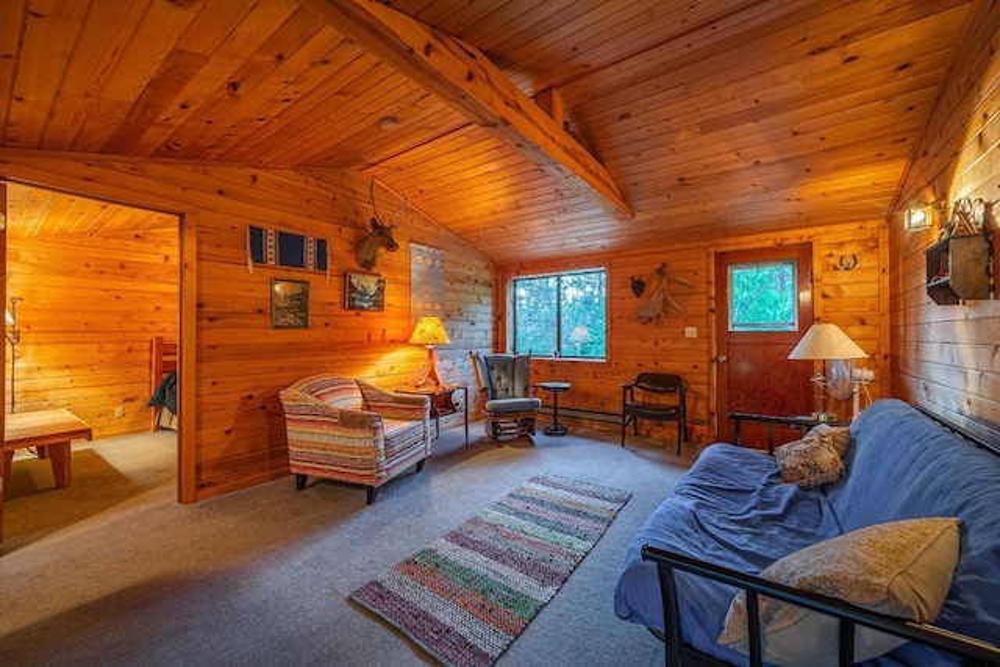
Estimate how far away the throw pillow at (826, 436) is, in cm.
215.3
